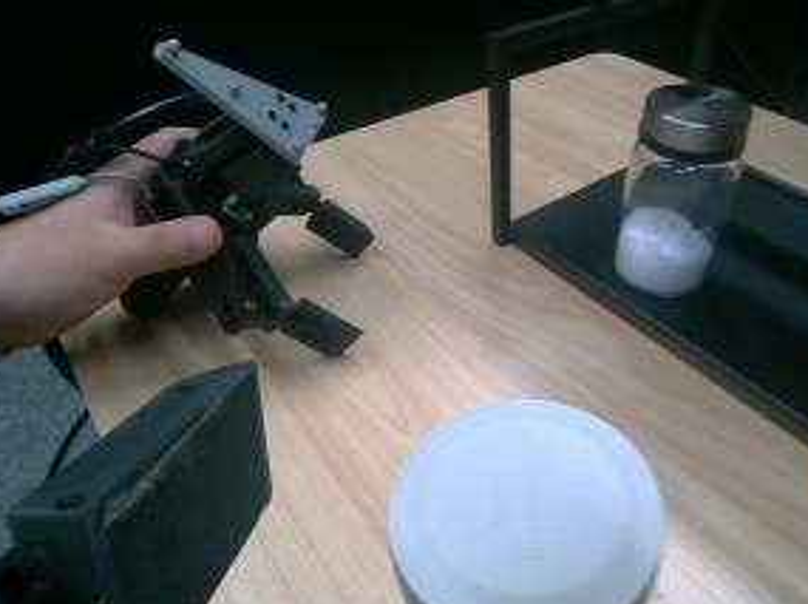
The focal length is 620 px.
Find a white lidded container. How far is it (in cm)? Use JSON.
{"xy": [528, 534], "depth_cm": 11.3}
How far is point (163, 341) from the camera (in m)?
0.351
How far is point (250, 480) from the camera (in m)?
0.090
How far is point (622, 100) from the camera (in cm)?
58.5
